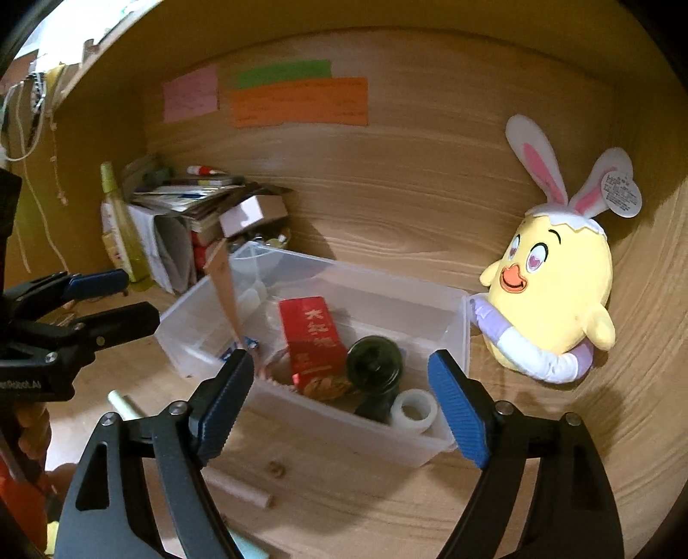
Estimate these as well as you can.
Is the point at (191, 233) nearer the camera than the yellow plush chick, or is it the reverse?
Between the yellow plush chick and the point at (191, 233), the nearer to the camera turns out to be the yellow plush chick.
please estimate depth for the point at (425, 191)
From the viewpoint of this photo, the point at (425, 191) is 12.2 inches away.
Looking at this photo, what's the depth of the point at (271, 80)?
The point at (271, 80) sits 10.9 inches from the camera.
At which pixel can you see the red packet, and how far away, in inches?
(312, 340), 10.3 inches
